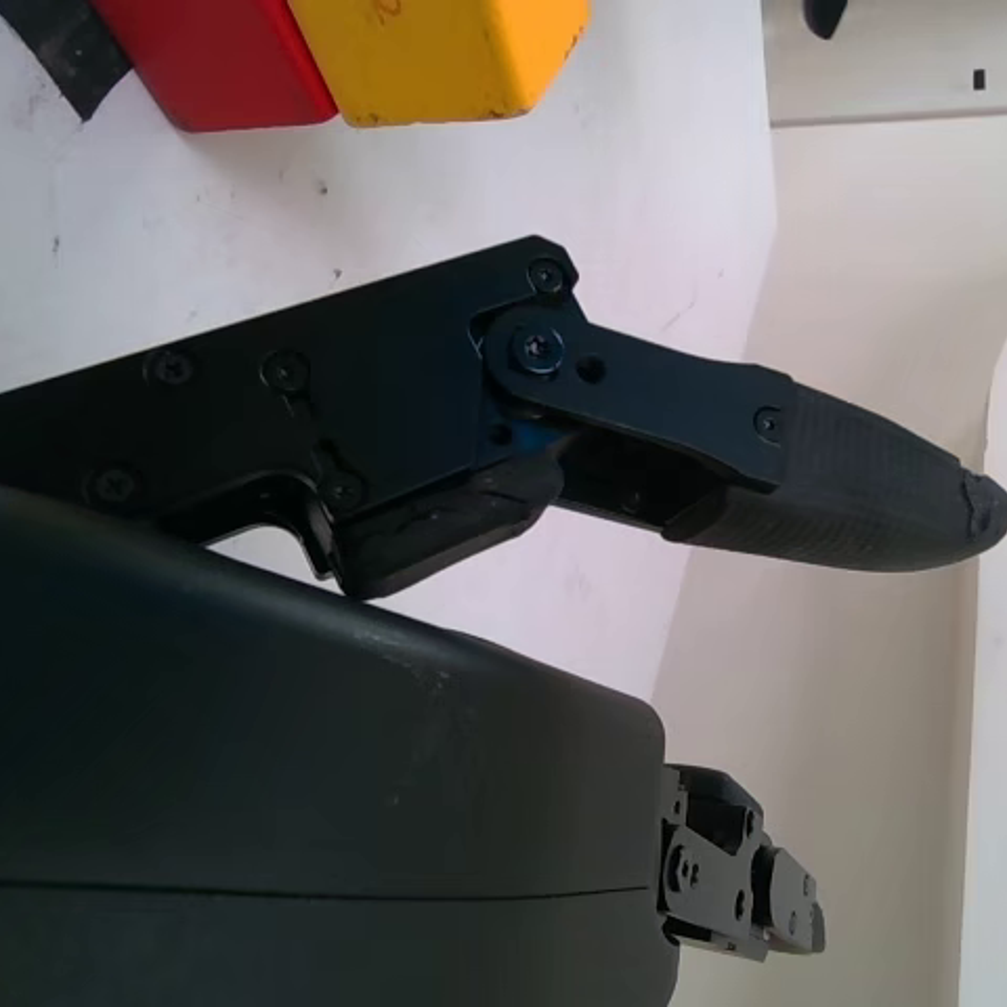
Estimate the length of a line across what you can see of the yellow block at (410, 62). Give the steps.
True size ≈ 5.1 cm
Edges: (317, 62), (561, 62)
Apparent size = 561 − 317 = 244 px
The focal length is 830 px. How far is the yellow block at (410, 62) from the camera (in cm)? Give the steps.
Depth = focal length × true size / apparent size = 830 × 5.1 / 244 = 17.3 cm
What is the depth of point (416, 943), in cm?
6.7
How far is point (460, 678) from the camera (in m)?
0.073
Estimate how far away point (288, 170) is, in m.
0.236
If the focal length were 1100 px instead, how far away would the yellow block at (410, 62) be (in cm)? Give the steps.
Depth = focal length × true size / apparent size = 1100 × 5.1 / 244 = 23.0 cm
